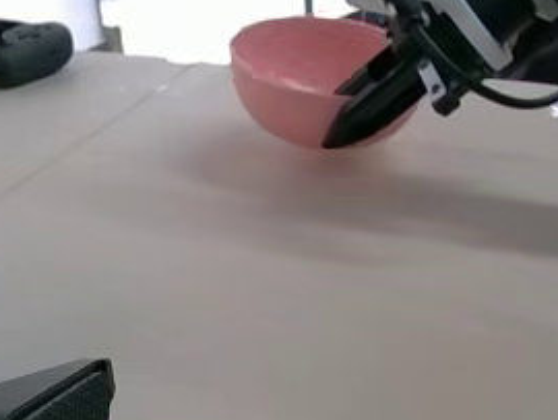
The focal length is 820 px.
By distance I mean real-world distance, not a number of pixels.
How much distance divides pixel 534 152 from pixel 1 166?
0.357m

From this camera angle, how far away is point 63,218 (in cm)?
48.6

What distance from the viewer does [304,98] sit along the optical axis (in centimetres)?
50.1

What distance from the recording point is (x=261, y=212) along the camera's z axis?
478mm

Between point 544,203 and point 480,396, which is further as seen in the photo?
point 544,203

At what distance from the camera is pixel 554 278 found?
398 millimetres

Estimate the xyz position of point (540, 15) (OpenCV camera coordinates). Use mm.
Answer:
(139, -102, 440)

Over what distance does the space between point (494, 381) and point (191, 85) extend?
45.3 cm

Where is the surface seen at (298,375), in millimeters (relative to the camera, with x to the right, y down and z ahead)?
(8, 70, 338)

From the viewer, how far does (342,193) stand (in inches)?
19.37

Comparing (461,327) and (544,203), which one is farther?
(544,203)

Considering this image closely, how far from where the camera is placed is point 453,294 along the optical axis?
38.9 centimetres

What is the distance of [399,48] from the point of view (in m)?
0.464

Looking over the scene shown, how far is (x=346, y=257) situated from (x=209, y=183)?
12.8 cm

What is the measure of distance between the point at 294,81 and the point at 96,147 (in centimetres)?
14.8

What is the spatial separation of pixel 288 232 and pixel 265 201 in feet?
0.139

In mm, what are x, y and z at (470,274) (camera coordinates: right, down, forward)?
(96, 32, 406)

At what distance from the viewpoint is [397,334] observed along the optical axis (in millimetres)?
363

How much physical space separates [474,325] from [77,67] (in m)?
0.533

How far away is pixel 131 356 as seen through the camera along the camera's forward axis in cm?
35.3
